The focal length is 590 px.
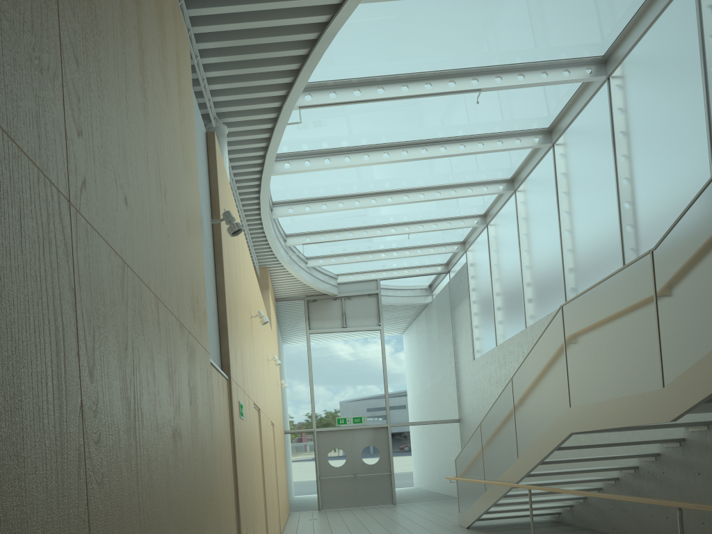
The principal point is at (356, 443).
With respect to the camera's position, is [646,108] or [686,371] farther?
[646,108]

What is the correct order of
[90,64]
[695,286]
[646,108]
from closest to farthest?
[90,64] < [695,286] < [646,108]

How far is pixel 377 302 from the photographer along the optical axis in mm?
15917

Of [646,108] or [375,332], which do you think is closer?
[646,108]

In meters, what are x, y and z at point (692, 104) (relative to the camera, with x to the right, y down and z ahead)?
(3.43, -3.46, 6.02)

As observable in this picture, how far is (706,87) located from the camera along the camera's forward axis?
5815mm

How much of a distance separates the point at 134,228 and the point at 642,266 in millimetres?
3702

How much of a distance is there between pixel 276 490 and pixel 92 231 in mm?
9051

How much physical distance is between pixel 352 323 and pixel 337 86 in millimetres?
8688

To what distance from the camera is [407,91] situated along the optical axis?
7.61m

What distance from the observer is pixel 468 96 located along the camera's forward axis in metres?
7.93

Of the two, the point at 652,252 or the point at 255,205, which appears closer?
the point at 652,252

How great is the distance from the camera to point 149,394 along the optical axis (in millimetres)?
2272

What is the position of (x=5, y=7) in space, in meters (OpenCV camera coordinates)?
(-0.77, -0.95, 1.29)

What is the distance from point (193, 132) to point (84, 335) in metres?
2.77

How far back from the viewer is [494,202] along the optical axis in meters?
11.9

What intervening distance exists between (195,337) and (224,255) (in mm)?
1958

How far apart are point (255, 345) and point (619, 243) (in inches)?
191

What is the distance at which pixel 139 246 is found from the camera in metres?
2.27

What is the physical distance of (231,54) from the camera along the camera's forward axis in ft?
18.7

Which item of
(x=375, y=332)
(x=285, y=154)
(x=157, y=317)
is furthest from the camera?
(x=375, y=332)

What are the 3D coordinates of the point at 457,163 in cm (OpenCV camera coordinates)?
(171, -473, 994)

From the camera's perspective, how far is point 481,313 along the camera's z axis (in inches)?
530
